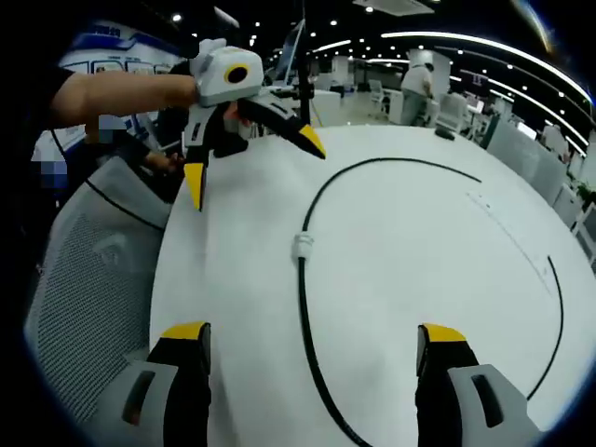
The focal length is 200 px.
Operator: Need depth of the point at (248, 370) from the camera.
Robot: 13.3 cm
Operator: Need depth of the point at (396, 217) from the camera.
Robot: 26.0 cm
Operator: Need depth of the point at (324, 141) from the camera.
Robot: 47.6 cm
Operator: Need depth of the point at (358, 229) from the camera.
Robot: 24.6 cm
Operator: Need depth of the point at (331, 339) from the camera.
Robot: 15.3 cm
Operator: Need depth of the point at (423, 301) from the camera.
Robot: 16.9 cm
